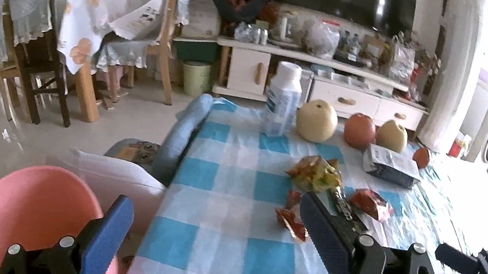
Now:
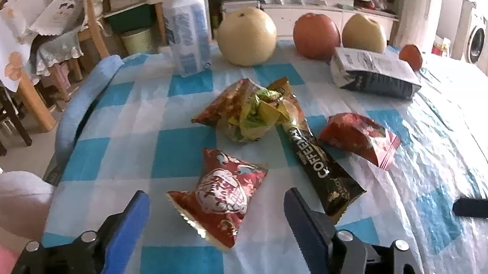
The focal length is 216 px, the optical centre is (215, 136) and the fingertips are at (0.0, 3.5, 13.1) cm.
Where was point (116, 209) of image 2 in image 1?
[231, 214]
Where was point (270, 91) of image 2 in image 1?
[333, 168]
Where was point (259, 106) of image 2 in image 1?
[326, 174]
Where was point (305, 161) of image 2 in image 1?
[340, 210]
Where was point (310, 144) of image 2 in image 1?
[344, 201]
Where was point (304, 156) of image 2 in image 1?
[339, 207]
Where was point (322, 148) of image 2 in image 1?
[350, 205]
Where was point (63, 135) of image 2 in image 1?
[173, 148]
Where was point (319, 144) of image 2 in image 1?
[348, 203]
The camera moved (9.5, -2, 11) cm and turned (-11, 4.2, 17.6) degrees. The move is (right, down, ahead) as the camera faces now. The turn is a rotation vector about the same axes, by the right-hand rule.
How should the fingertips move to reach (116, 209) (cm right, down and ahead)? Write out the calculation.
Match in image 1: (231, 214)
Lens distortion: too large to triangulate
Depth ≈ 14.9 cm
Right of the camera ≈ -7.8 cm
Down from the camera ≈ 5.8 cm
Offset = (right, down, depth) - fingertips = (-7.8, 5.8, 14.9) - (0.0, 3.5, 13.1) = (-7.8, 2.3, 1.8) cm
Is that point where the fingertips would close? no
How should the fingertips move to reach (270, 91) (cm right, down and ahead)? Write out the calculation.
Match in image 1: (333, 168)
Lens distortion: too large to triangulate
Depth ≈ 16.2 cm
Right of the camera ≈ 4.3 cm
Down from the camera ≈ -3.5 cm
Offset = (right, down, depth) - fingertips = (4.3, -3.5, 16.2) - (0.0, 3.5, 13.1) = (4.3, -7.0, 3.1) cm
Is that point where the fingertips would close? no
